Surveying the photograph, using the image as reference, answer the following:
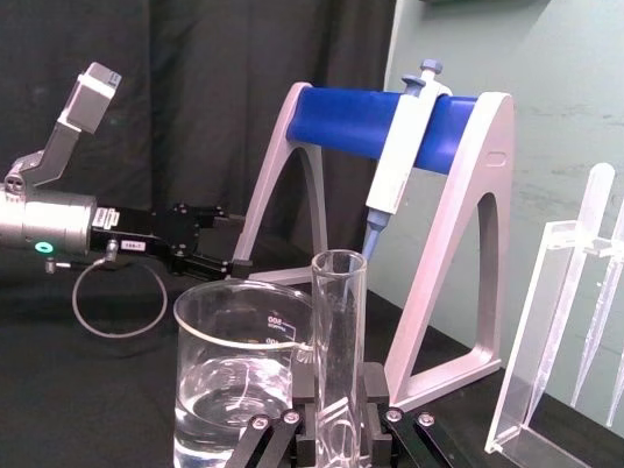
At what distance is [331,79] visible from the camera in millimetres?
947

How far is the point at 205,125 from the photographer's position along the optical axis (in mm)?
868

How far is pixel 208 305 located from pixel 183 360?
0.050 metres

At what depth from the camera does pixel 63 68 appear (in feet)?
2.355

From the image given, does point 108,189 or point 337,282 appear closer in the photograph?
point 337,282

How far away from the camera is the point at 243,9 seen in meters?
0.828

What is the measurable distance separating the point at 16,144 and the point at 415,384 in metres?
0.706

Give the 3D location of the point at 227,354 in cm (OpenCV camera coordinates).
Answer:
(-4.6, 6.6, 25.0)

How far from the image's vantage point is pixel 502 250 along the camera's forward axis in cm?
42.5

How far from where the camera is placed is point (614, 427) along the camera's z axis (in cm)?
68.1

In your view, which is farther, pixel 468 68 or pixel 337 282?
pixel 468 68

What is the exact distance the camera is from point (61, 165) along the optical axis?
370mm

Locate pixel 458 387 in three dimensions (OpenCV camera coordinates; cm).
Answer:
(14.1, 14.8, 44.5)

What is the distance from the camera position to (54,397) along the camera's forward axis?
0.361 meters

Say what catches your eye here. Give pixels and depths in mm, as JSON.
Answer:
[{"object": "test tube", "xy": [339, 332], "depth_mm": 136}]

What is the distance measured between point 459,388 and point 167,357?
28.2 centimetres

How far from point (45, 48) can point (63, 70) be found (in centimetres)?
3.8

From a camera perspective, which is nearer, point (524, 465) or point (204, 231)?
point (524, 465)
